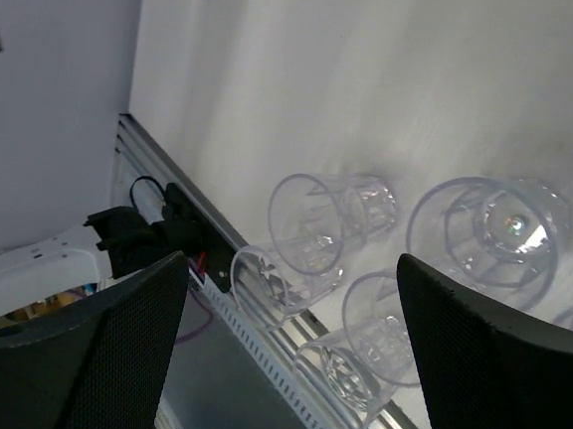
Between the spot at (x=57, y=261) and the spot at (x=48, y=73), which is further from where the shot was taken?
Options: the spot at (x=57, y=261) | the spot at (x=48, y=73)
the spot at (x=48, y=73)
The spot at (x=237, y=127) or the spot at (x=457, y=188), farther from camera?
Options: the spot at (x=457, y=188) | the spot at (x=237, y=127)
the spot at (x=237, y=127)
is the spot at (x=332, y=11) closer than 5.7 inches to the camera
Options: Yes | No
No
How much distance separates the camera from the spot at (x=552, y=311)?
Options: 10.6 inches | 2.3 inches | 4.9 inches | 1.1 inches
10.6 inches
I want to know how far the spot at (x=308, y=107) is from the camera.
Options: 22.2 inches | 31.3 inches | 44.1 inches | 15.8 inches
15.8 inches
How far does the spot at (x=332, y=11) sit from the spot at (x=552, y=311)?
Options: 33.3 inches | 7.4 inches | 20.2 inches | 12.2 inches
12.2 inches
How far apart, point to point, are the spot at (x=457, y=188) and the spot at (x=48, y=73)?
Options: 25.2 inches | 12.0 inches | 52.8 inches
25.2 inches
